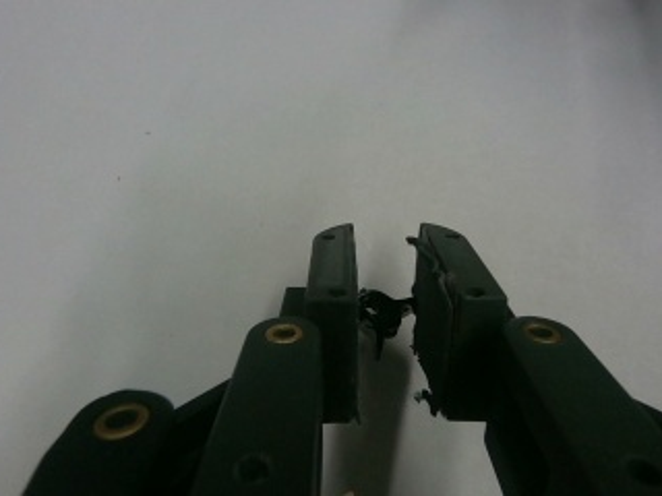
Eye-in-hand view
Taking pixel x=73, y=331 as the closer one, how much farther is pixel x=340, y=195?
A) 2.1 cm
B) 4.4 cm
A) 2.1 cm
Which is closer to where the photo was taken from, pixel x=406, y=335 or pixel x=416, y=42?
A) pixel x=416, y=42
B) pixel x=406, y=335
B) pixel x=406, y=335
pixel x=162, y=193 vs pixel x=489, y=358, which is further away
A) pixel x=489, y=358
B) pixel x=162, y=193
B) pixel x=162, y=193
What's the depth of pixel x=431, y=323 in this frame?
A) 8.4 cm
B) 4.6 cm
A) 8.4 cm
